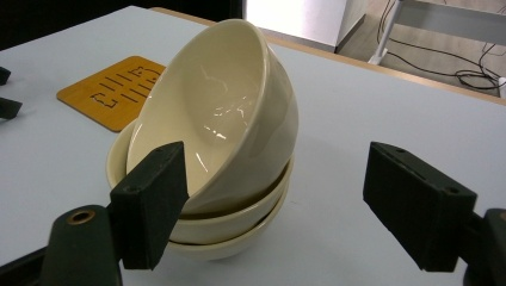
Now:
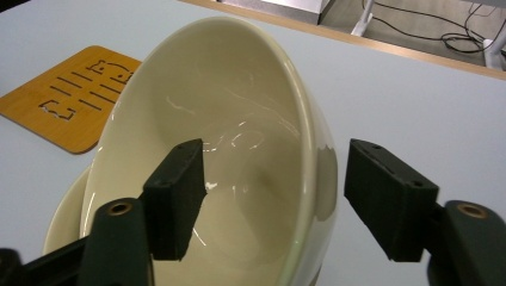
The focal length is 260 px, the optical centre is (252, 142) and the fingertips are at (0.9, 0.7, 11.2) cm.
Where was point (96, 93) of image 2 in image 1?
[134, 90]
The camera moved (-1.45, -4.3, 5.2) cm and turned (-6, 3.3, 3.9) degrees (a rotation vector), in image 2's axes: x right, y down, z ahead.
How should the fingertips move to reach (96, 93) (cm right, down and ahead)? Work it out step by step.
In image 1: (134, 90)
Lens distortion: small
Corrected for the turn = (134, 90) rotated by (6, -3.3, -3.9) degrees = (108, 68)
Parallax in y = 68 - 93 = -25 px
Pixels from centre = 68 - 142 = -74 px
Depth = (focal length · move down - pixels from centre · move ahead) / parallax = (260 · (-4.3) - (-74) · 5.2) / (-25) = (-1118 - (-384.8)) / (-25) = -733.2 / (-25) = 29.3 cm
Right of the camera ≈ -17.7 cm
Down from the camera ≈ -5.6 cm
From the fingertips = (right, down, depth) - fingertips = (-17.7, -5.6, 29.3) - (0.9, 0.7, 11.2) = (-18.6, -6.3, 18.1) cm
Between the fingers? no
